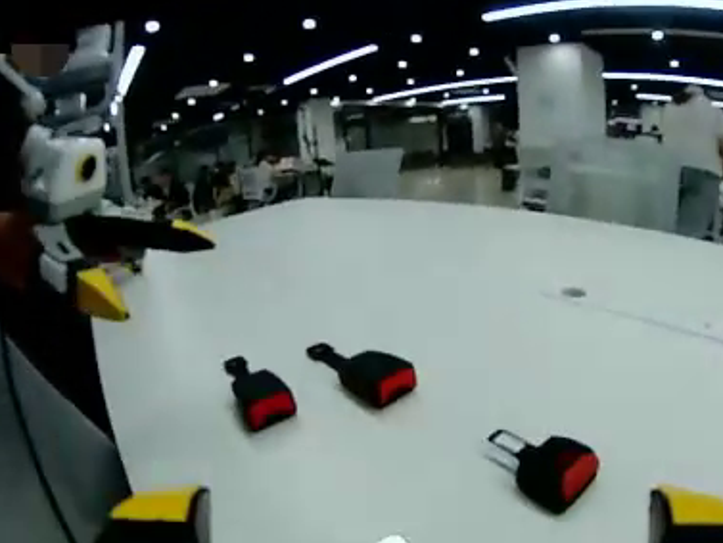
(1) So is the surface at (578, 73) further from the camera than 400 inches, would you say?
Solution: No
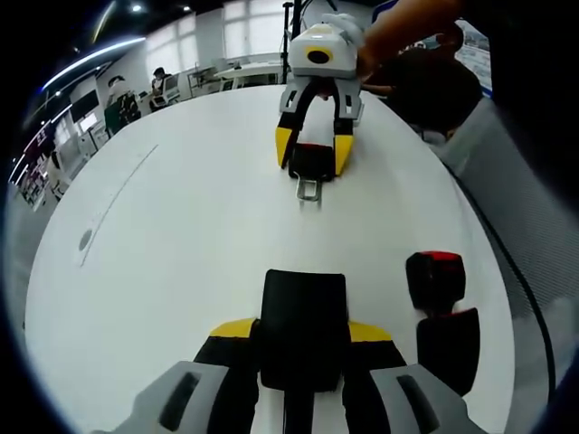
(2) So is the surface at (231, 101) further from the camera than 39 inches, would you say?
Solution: No
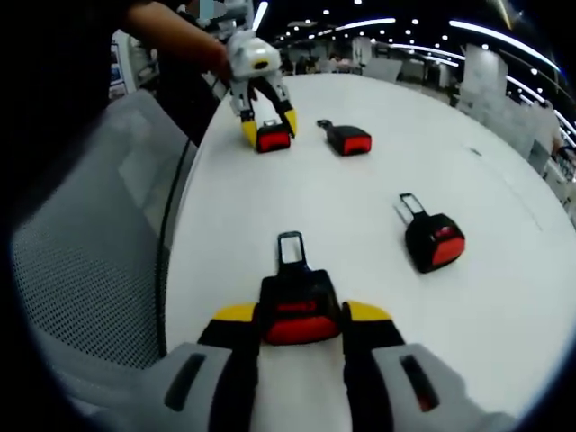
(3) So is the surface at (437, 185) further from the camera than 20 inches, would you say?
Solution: No
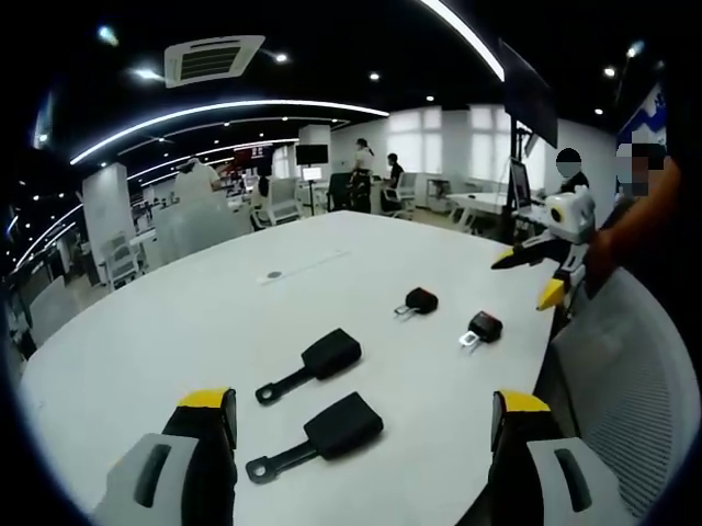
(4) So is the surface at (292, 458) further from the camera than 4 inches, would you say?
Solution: Yes
